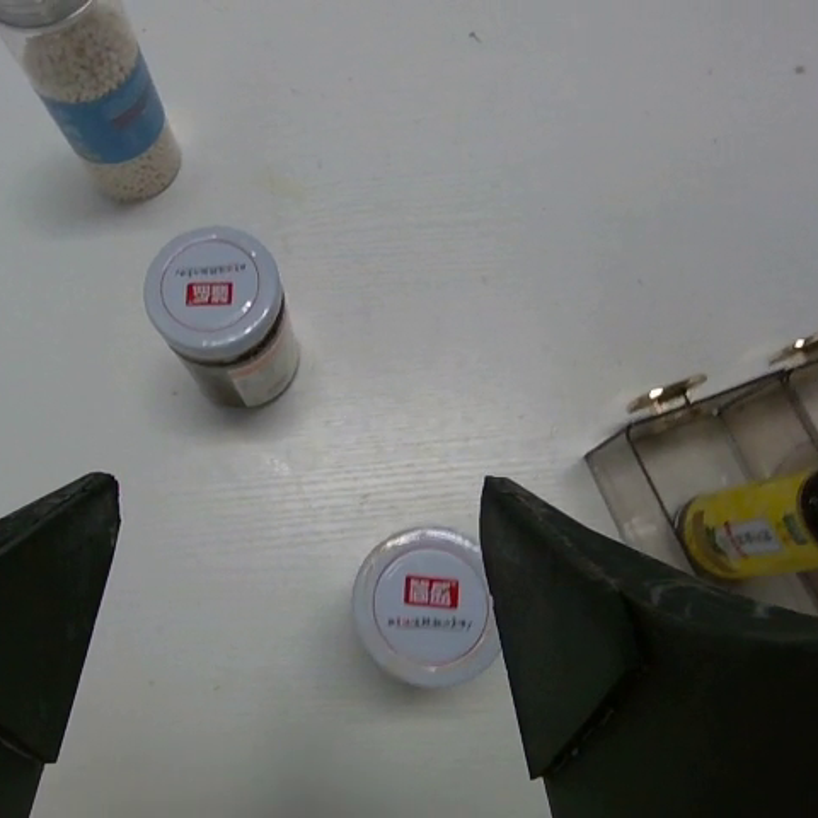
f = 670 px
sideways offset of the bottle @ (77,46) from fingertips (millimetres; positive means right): -108
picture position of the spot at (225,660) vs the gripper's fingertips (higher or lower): lower
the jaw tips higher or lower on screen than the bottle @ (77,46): lower
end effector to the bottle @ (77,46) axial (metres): 0.242
